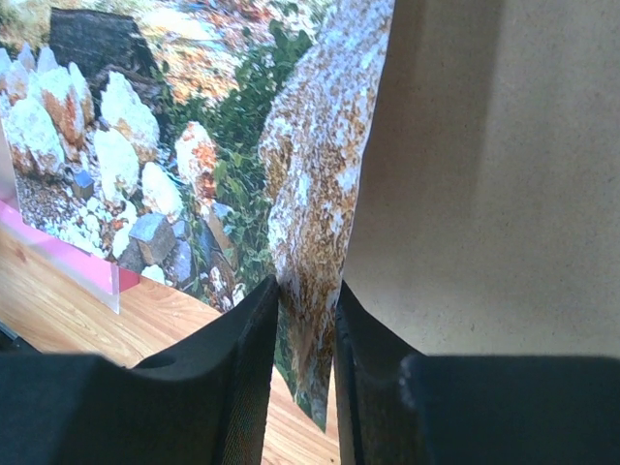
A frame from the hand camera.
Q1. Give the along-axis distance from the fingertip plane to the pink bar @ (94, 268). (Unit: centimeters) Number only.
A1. 7.2

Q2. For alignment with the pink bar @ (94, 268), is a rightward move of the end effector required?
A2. No.

